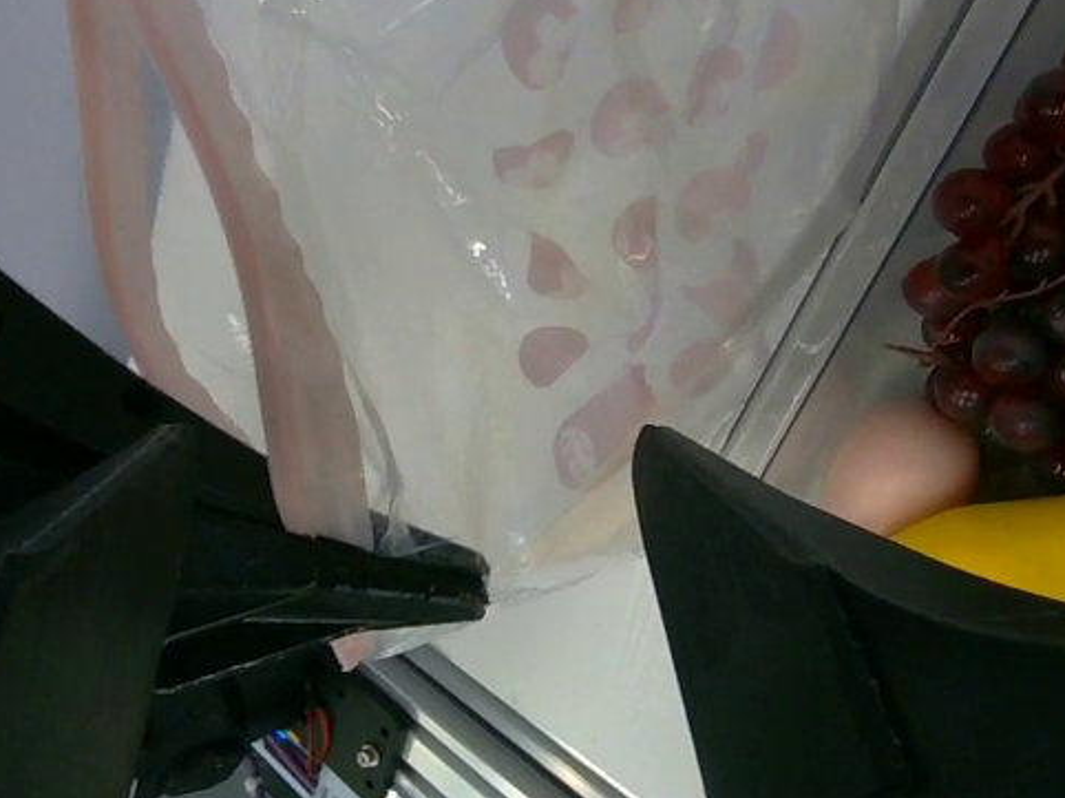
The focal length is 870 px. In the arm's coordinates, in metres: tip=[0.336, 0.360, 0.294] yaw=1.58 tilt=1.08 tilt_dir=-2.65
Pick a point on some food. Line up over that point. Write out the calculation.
Food: pixel (907, 465)
Where the gripper would land: (790, 396)
Offset right in the picture ≈ 0.028 m
Offset up in the picture ≈ -0.026 m
Picture right, in the arm's axes = (cos(yaw), sin(yaw)) = (cos(1.58), sin(1.58)) = (-0.009, 1.000)
Picture up, in the arm's axes = (-sin(yaw), cos(yaw)) = (-1.000, -0.009)
Move = offset right × picture right + offset up × picture up = 0.028 × (-0.009, 1.000) + (-0.026) × (-1.000, -0.009) = (0.026, 0.028) m
New position = tip + move = (0.336, 0.360) + (0.026, 0.028) = (0.362, 0.388) m
Distance to move = √(0.026² + 0.028²) = 0.038 m
Lined up to begin with (within 0.02 m)? 0.038 ≥ 0.02, so no
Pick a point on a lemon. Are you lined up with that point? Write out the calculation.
Lemon: pixel (1055, 549)
Where the gripper would land: (790, 396)
Offset right in the picture ≈ 0.073 m
Offset up in the picture ≈ -0.048 m
Picture right, in the arm's axes = (cos(yaw), sin(yaw)) = (cos(1.58), sin(1.58)) = (-0.009, 1.000)
Picture up, in the arm's axes = (-sin(yaw), cos(yaw)) = (-1.000, -0.009)
Move = offset right × picture right + offset up × picture up = 0.073 × (-0.009, 1.000) + (-0.048) × (-1.000, -0.009) = (0.047, 0.073) m
New position = tip + move = (0.336, 0.360) + (0.047, 0.073) = (0.383, 0.433) m
Distance to move = √(0.047² + 0.073²) = 0.087 m
Lined up (within 0.02 m)? 0.087 ≥ 0.02, so no
